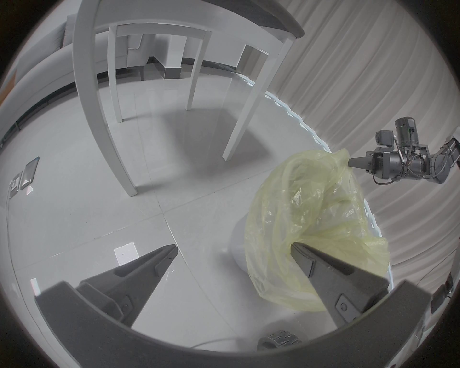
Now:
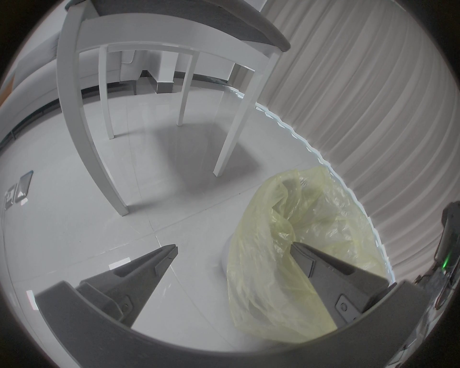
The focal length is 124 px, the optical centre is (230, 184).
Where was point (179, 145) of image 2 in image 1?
[188, 129]
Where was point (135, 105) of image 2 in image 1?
[142, 90]
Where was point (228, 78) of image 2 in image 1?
[236, 65]
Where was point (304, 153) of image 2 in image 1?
[313, 144]
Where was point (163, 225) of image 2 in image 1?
[172, 206]
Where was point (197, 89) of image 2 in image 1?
[206, 76]
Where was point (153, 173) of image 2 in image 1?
[162, 155]
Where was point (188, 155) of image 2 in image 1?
[197, 139]
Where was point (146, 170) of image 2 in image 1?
[155, 153]
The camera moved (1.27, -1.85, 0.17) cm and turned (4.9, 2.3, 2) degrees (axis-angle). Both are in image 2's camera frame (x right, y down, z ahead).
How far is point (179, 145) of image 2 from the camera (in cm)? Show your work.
Match in image 1: (188, 129)
Lens distortion: too large to triangulate
Estimated depth ≈ 49.9 cm
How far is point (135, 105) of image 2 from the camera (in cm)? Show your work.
Match in image 1: (142, 90)
Lens distortion: too large to triangulate
Estimated depth ≈ 57.3 cm
